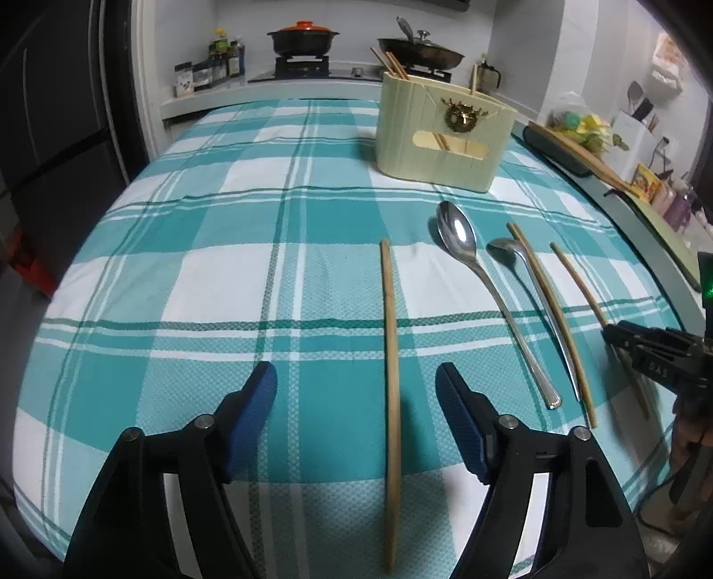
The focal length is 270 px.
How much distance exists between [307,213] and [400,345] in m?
0.15

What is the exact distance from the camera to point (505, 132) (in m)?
0.25

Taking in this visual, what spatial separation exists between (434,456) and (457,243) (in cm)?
16.8

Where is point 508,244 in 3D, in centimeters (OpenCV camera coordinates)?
(14.3, -4.7, 22.5)

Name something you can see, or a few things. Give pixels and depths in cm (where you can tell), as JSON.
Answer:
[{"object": "red-lidded pot", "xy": [304, 38]}, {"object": "wooden chopstick", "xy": [391, 356], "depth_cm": 15.7}, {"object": "pan", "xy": [419, 51]}]

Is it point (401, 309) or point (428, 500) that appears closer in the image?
point (428, 500)

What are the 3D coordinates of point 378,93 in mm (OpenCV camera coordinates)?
(65, -535, 586)

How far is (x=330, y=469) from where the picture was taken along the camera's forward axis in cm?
11.6

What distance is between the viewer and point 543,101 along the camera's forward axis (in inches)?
24.77

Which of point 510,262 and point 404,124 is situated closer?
point 510,262

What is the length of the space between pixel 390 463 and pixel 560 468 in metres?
0.09

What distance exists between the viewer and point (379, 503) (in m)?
0.10

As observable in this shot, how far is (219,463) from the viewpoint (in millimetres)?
60

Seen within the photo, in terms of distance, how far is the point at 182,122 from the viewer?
0.55m

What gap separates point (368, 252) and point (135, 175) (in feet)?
2.65

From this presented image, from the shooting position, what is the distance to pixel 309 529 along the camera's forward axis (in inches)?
3.68

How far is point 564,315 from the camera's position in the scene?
19.6cm

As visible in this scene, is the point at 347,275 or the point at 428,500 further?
the point at 347,275
